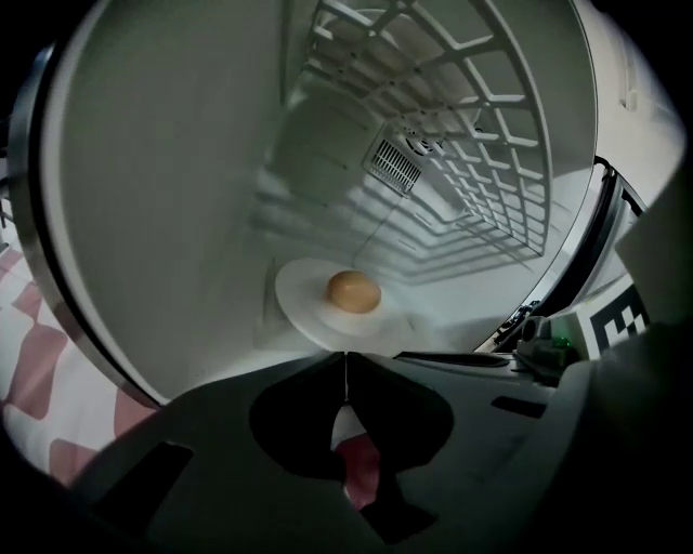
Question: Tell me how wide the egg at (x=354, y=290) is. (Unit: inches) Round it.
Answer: 2 inches

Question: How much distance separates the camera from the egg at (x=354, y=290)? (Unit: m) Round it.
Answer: 0.15 meters

